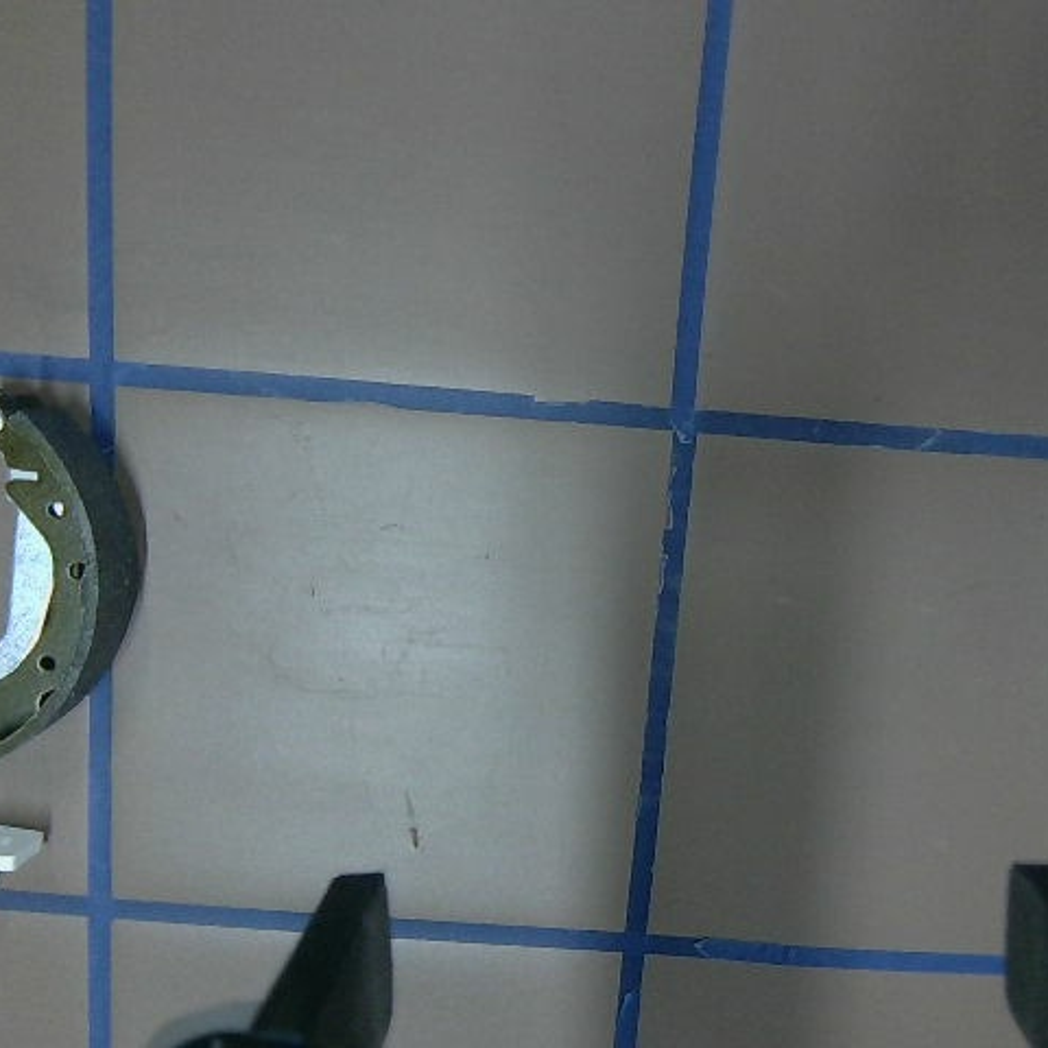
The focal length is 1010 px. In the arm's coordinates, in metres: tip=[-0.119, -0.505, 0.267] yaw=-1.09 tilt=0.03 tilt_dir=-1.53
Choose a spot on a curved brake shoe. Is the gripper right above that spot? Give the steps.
Curved brake shoe: pixel (62, 485)
Spot straight below the gripper: (629, 582)
Gap right in the picture ~ -0.220 m
Gap up in the picture ~ 0.049 m
Picture right, in the arm's axes = (cos(yaw), sin(yaw)) = (cos(-1.09), sin(-1.09)) = (0.462, -0.887)
Picture up, in the arm's axes = (-sin(yaw), cos(yaw)) = (0.887, 0.462)
Move = gap right * picture right + gap up * picture up = -0.220 * (0.462, -0.887) + 0.049 * (0.887, 0.462) = (-0.058, 0.218) m
Goal = tip + move = (-0.119, -0.505) + (-0.058, 0.218) = (-0.177, -0.287) m
Distance to move = sqrt((-0.058)**2 + 0.218**2) = 0.226 m
Lined up (within 0.02 m)? 0.226 >= 0.02, so no
